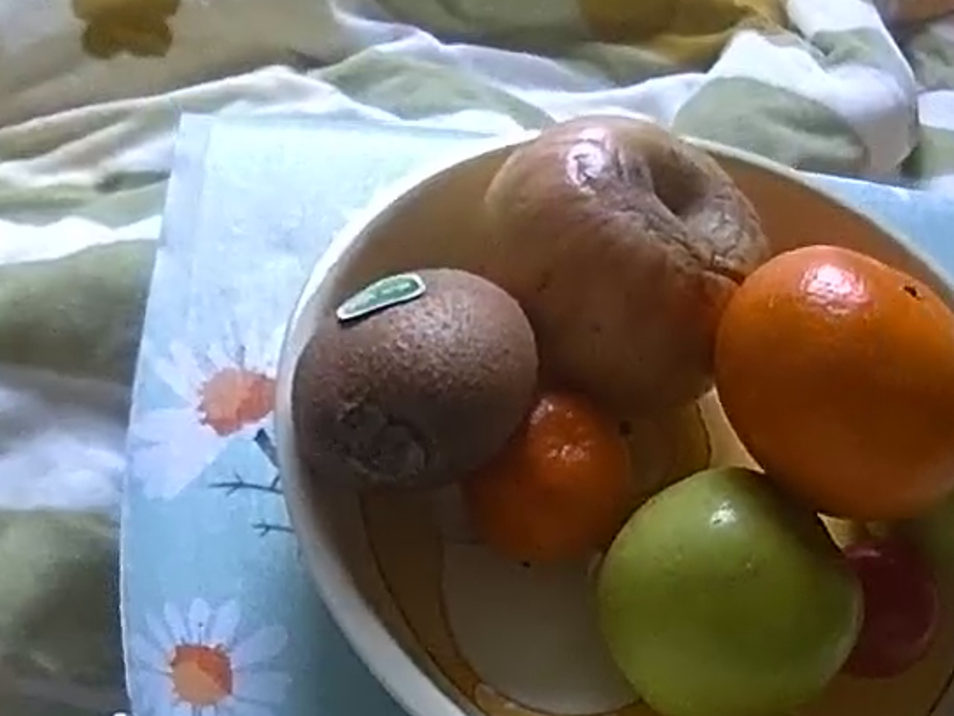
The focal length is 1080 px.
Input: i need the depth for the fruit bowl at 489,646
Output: 23.0 centimetres
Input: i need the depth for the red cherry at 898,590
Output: 21.9 centimetres
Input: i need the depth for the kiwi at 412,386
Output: 19.8 centimetres
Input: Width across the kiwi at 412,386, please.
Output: 4.8 centimetres
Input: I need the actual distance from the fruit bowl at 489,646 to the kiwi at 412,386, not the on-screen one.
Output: 6.5 centimetres
